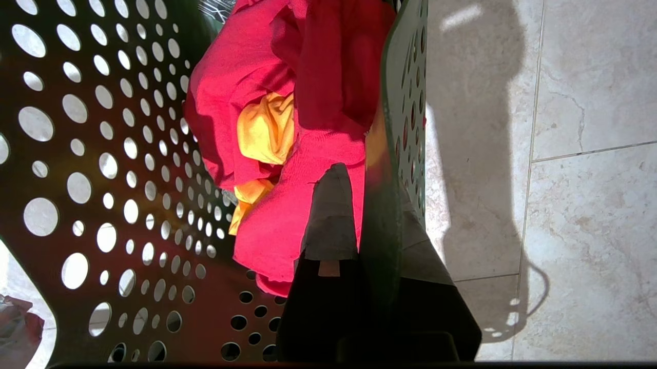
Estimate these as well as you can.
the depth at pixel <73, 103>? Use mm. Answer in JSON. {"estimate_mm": 194}
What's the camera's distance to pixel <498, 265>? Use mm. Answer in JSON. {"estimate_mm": 546}
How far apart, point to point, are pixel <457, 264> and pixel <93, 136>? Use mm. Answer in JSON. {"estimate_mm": 522}
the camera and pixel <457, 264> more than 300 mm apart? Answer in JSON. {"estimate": true}
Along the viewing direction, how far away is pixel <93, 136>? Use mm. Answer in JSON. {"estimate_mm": 206}
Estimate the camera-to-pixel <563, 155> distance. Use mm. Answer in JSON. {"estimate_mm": 451}
